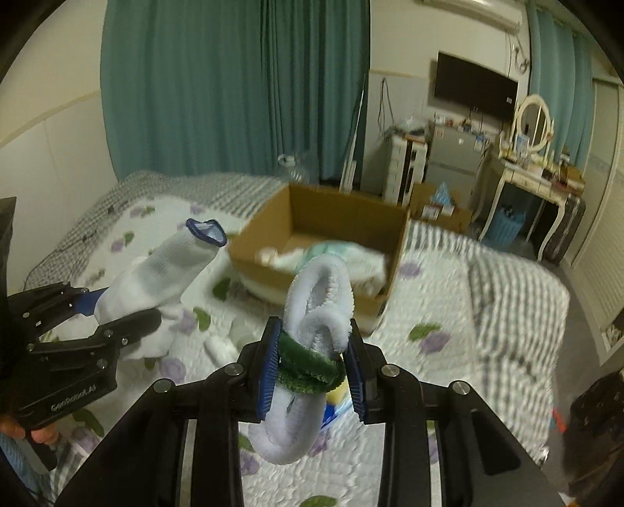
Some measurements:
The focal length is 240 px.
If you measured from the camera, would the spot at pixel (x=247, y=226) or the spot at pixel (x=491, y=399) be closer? the spot at pixel (x=491, y=399)
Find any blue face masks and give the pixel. not in frame
